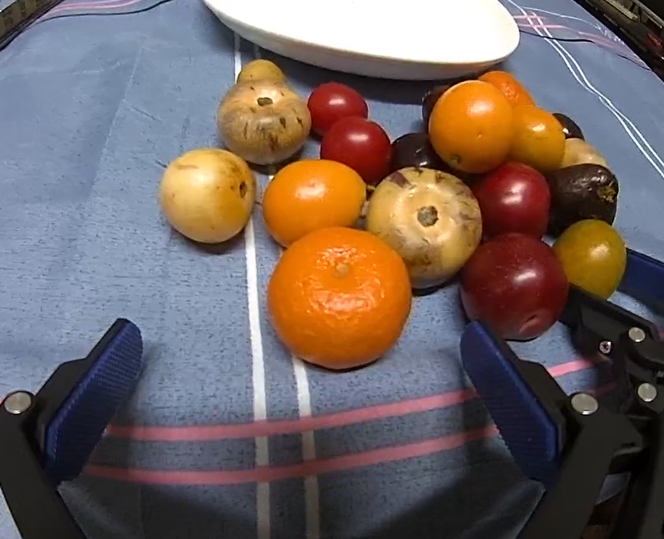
What's the range from the camera to the spot at pixel column 419, row 399?
11.8 cm

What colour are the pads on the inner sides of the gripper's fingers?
Dark blue

Tell me how far into the scene the spot at column 7, row 19 sits, measured from the camera.
21.6 cm

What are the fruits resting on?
A striped cloth

Give me the depth of the empty white plate at column 358, row 3.
27.2 cm

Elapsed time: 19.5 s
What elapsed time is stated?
The stated elapsed time is 19.5 s.

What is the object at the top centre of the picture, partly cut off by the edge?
It is a white plate or shallow dish.

